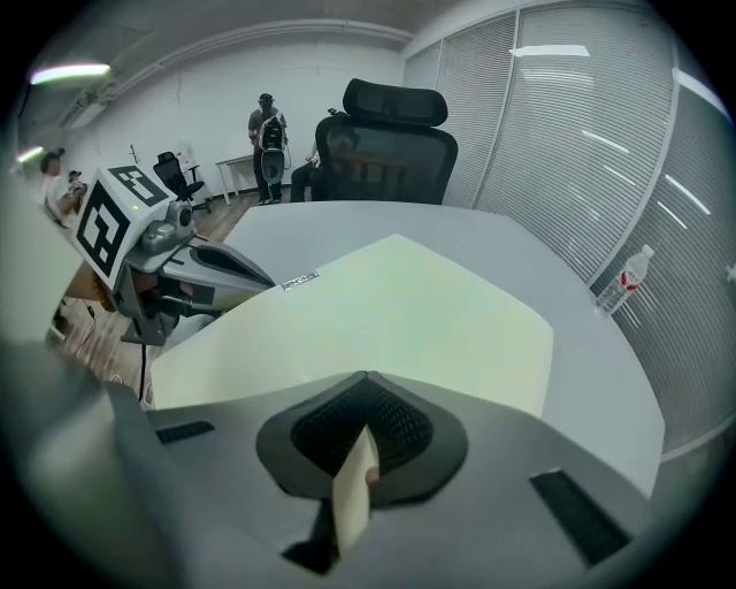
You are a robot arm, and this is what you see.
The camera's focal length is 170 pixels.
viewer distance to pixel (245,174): 2.471 metres.
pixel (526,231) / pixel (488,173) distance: 0.915 metres.
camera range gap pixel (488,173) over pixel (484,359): 0.920 metres.
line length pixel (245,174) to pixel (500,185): 3.868 metres.
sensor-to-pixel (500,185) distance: 0.976 metres.
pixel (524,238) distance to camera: 0.474 metres.
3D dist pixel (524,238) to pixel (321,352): 0.713 metres.
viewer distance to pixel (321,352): 0.129 metres.
